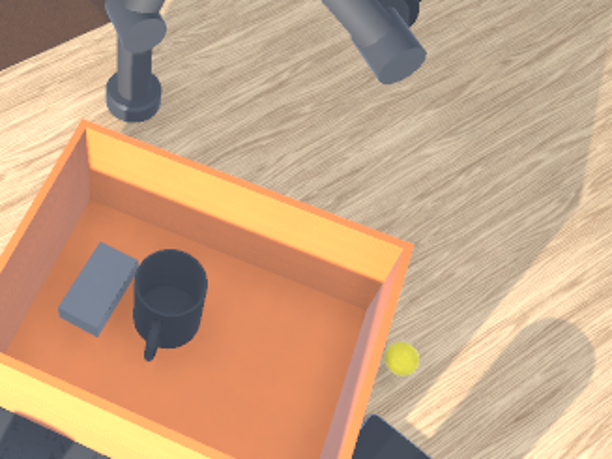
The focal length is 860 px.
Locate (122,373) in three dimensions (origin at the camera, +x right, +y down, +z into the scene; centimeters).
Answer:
(-21.7, 17.0, 101.6)

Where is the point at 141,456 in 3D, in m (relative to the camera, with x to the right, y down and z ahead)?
(-0.174, 0.237, 0.914)

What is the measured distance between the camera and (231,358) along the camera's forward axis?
1.052 m

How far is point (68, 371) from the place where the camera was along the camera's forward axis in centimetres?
100.3

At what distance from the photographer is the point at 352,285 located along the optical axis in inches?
42.41

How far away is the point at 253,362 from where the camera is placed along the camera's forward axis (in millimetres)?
1055

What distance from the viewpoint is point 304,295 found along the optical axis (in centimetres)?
111.0

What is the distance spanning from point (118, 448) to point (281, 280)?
306 millimetres

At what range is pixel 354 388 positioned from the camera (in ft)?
3.084

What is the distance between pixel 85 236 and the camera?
1089 mm

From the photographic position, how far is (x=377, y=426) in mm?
1044

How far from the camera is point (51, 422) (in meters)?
0.941

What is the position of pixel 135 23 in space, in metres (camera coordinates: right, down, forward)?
(-0.205, -0.250, 1.014)
